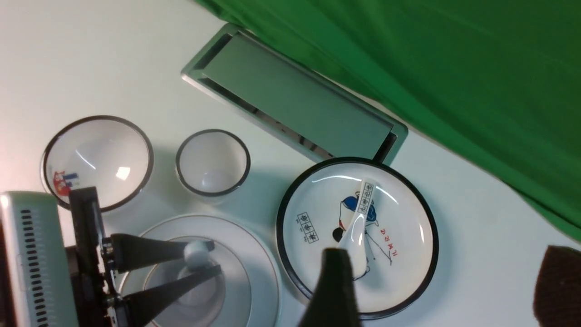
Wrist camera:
Input: Relative to the camera, is pixel <488, 22> nearer than pixel <477, 246>? (yes/no)
Output: Yes.
Input: Nearer to camera: pixel <121, 56>, or pixel <496, 298>?
Output: pixel <496, 298>
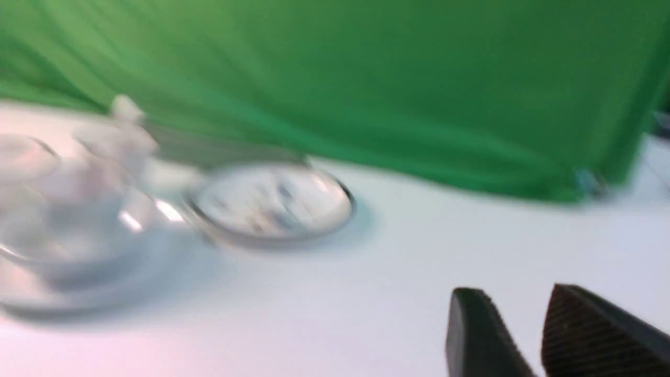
Input: Relative to the camera, is pixel <88, 244> nearer than pixel <93, 66>? (yes/no)
Output: Yes.
Input: Nearer to camera: pixel <198, 331>, or pixel <299, 48>?
Output: pixel <198, 331>
